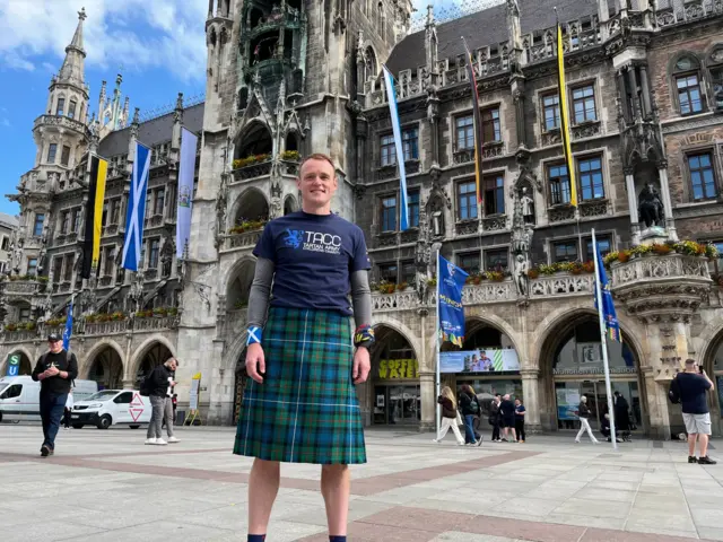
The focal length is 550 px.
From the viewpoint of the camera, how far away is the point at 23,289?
38688 millimetres

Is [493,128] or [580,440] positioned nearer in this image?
[580,440]

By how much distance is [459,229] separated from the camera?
25.6 meters

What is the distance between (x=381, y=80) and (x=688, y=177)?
1640cm

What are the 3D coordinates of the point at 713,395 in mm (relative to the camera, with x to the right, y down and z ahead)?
(12388, 4394, 19250)

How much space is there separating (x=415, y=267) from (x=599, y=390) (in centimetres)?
953

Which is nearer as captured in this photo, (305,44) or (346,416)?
(346,416)

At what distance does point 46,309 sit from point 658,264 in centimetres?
3564

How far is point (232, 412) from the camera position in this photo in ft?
88.0

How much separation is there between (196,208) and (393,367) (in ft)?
45.8

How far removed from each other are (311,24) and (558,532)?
3036 cm

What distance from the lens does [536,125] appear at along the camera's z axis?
25.0 meters

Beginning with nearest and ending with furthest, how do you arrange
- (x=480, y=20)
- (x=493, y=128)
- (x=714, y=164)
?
(x=714, y=164) < (x=493, y=128) < (x=480, y=20)

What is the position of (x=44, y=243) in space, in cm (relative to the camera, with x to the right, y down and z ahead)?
(-2314, -202, 3994)

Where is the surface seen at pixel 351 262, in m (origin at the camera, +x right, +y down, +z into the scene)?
(-0.06, -0.05, 3.24)

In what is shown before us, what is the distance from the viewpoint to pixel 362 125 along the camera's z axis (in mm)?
29031

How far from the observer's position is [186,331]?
2819cm

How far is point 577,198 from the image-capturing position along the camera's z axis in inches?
920

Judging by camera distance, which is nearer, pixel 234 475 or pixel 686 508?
pixel 686 508

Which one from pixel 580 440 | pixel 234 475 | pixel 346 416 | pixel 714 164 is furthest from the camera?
pixel 714 164

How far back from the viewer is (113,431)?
65.2ft

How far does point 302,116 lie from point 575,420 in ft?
63.9

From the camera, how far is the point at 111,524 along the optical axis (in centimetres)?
384
